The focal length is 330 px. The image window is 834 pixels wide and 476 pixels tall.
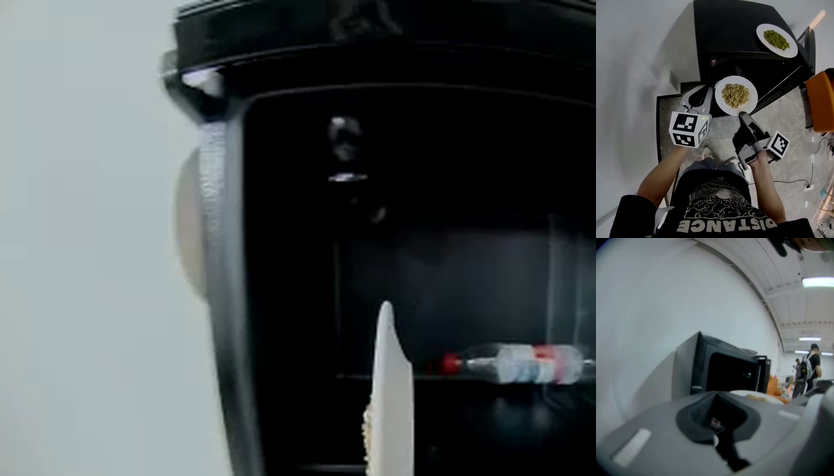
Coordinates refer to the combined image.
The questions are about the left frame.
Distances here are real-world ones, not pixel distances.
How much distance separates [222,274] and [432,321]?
36.7 cm

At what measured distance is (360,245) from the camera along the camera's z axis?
1.732 ft

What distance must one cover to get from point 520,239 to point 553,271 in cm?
7.9

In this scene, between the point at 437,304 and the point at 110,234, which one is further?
the point at 110,234

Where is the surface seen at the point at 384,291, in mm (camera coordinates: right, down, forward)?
(135, 81, 510)

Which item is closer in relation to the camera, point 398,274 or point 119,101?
point 398,274

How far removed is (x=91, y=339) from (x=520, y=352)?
877 mm

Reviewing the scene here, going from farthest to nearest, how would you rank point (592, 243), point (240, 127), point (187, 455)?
1. point (187, 455)
2. point (592, 243)
3. point (240, 127)

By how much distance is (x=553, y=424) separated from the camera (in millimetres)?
271

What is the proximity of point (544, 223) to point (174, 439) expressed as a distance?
837mm

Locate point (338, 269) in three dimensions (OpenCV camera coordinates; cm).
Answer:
(6.3, 4.9, 53.1)

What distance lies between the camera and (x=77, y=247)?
29.44 inches

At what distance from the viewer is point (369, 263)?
0.521 meters

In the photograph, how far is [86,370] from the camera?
71.8 cm

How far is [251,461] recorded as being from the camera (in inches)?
8.96

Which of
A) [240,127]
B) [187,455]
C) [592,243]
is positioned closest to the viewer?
[240,127]

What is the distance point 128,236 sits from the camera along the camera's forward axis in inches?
27.84

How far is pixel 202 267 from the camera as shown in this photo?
0.259 m

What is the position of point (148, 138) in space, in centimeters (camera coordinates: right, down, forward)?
(-30.8, -21.3, 71.2)

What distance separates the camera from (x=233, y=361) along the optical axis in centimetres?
24.1

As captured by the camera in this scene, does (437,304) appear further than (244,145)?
Yes

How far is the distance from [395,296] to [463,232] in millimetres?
149

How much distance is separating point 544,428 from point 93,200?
3.043 ft
